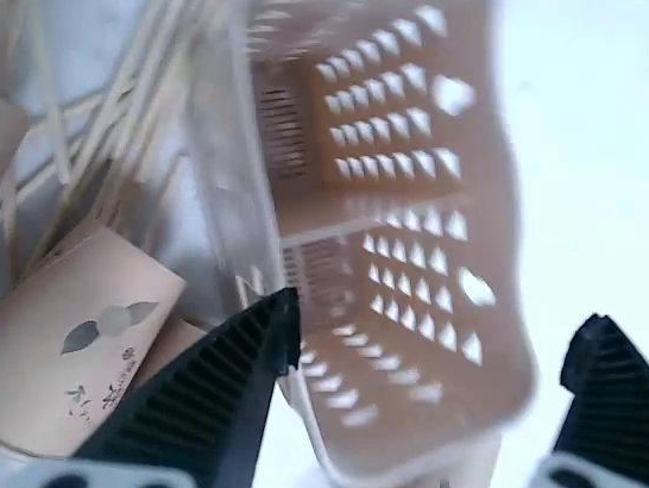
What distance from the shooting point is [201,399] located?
96 mm

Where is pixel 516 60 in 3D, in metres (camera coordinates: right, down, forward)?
(0.121, -0.116, 0.339)

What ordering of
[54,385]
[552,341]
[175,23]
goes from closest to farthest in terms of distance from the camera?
[54,385] → [175,23] → [552,341]

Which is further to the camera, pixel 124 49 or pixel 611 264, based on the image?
pixel 611 264

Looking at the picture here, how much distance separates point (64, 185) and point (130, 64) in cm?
6.6

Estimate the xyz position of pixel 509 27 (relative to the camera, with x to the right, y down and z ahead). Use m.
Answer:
(0.115, -0.135, 0.335)

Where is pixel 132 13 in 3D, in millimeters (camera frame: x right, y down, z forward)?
(-93, -112, 261)

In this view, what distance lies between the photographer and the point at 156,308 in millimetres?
231

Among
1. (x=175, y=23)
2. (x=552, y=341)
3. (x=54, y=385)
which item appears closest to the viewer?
(x=54, y=385)

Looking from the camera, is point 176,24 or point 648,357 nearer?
point 176,24

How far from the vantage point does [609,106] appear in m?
0.37

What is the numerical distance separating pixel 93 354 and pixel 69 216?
78mm

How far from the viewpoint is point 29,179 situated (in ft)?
0.83

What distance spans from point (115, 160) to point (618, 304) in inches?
13.54

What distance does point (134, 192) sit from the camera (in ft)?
0.88

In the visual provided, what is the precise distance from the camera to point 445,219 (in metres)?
0.23

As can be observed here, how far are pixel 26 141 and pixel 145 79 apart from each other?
62mm

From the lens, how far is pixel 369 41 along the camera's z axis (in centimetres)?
23.1

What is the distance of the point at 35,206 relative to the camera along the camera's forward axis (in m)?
0.26

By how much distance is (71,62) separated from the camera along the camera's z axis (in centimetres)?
25.5

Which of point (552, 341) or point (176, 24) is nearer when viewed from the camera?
point (176, 24)

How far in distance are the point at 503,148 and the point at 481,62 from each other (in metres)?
0.03

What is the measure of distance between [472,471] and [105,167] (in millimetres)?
279
